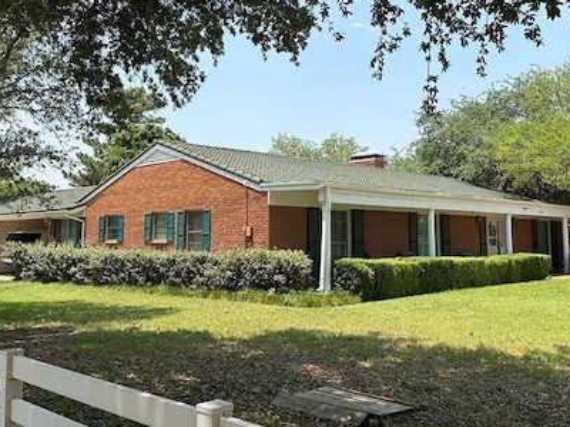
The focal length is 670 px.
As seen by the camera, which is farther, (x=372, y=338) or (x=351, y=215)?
(x=351, y=215)

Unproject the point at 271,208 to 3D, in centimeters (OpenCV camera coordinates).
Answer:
(-39, -16, 1965)

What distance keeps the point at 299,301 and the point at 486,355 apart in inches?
283

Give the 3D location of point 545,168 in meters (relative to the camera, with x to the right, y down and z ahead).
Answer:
(11.09, -1.91, 27.97)

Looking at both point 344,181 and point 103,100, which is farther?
point 344,181

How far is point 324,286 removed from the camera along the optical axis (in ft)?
57.5

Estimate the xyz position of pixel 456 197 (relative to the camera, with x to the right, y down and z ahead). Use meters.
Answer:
(5.86, -0.56, 22.55)

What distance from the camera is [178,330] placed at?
471 inches

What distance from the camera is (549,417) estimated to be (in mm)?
6234

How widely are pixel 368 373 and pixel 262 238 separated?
37.5ft

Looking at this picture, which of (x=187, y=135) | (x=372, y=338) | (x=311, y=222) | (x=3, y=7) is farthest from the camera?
(x=187, y=135)

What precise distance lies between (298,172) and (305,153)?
179ft

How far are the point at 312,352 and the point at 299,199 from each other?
410 inches

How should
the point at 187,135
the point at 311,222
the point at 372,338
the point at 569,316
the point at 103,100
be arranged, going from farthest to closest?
the point at 187,135, the point at 311,222, the point at 569,316, the point at 372,338, the point at 103,100

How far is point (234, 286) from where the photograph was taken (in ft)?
59.9

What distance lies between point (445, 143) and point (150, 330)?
36169 mm

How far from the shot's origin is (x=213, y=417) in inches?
141

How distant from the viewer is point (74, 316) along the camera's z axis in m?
14.4

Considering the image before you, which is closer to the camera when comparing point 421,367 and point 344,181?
point 421,367

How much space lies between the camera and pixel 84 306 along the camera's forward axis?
1634cm

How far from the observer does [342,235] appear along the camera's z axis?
2159 centimetres

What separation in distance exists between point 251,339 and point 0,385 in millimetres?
5700

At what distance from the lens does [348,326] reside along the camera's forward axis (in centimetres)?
1243
